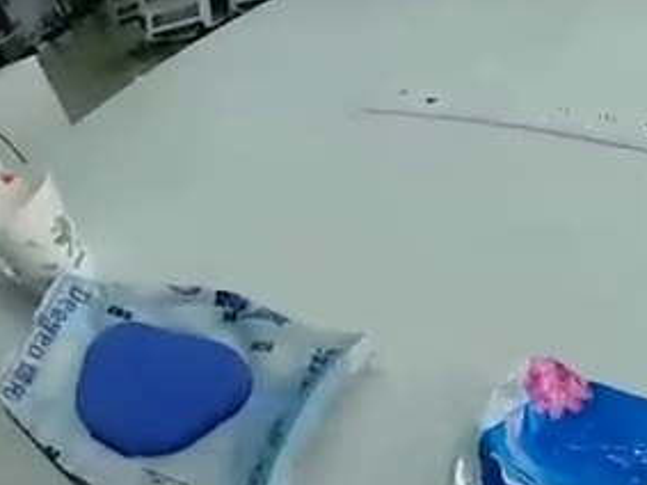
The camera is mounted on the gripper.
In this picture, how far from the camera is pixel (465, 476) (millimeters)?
147 mm

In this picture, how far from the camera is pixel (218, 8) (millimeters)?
2800 mm

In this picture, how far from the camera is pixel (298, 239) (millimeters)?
308 mm

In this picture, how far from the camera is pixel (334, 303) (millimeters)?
260 mm

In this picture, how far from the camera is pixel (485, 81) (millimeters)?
429 mm

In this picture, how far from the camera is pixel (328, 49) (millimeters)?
586 mm

